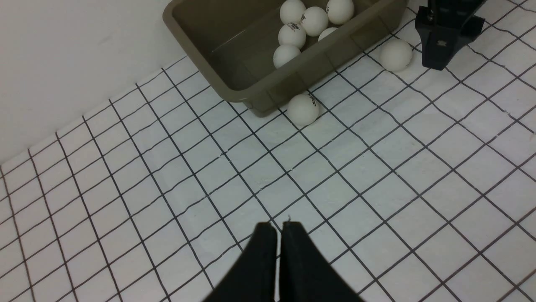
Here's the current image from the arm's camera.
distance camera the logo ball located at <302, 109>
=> 46.9 centimetres
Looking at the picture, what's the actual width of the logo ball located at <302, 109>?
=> 4.1 centimetres
